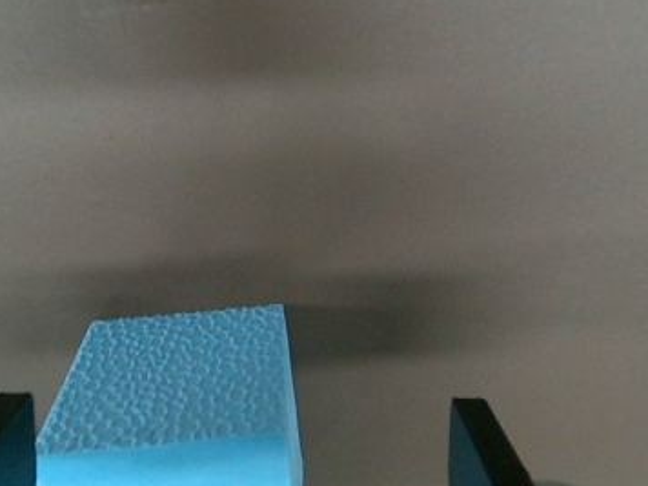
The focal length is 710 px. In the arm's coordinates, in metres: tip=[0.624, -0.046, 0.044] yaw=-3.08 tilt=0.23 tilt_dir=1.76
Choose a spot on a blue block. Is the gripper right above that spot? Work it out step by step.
Blue block: at (168, 445)
Where the gripper would land: (245, 411)
Offset right in the picture ≈ -0.016 m
Offset up in the picture ≈ 0.002 m
Picture right, in the arm's axes = (cos(yaw), sin(yaw)) = (cos(-3.08), sin(-3.08)) = (-0.998, -0.062)
Picture up, in the arm's axes = (-sin(yaw), cos(yaw)) = (0.062, -0.998)
Move = offset right × picture right + offset up × picture up = -0.016 × (-0.998, -0.062) + 0.002 × (0.062, -0.998) = (0.016, -0.001) m
New position = tip + move = (0.624, -0.046) + (0.016, -0.001) = (0.640, -0.047) m
Length of the move = √(0.016² + (-0.001)²) = 0.016 m
Lined up (within 0.02 m)? 0.016 < 0.02, so yes
